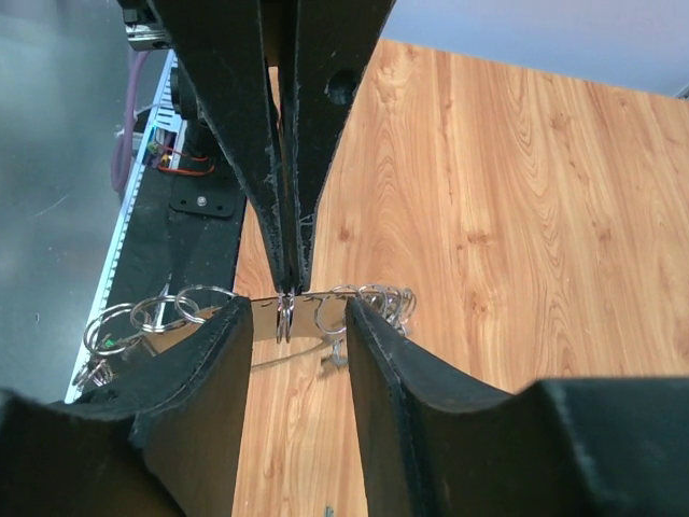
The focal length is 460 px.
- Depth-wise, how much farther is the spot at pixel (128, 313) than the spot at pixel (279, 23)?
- 13.1 in.
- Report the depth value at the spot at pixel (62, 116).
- 19.9 in.
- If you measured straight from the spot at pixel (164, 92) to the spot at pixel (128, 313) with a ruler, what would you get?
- 11.4 in.
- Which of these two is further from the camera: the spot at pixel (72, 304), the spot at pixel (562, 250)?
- The spot at pixel (562, 250).
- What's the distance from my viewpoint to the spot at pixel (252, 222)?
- 20.0 in.
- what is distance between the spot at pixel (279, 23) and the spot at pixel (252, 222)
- 16.7 in.
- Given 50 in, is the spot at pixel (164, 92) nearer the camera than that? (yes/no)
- Yes.
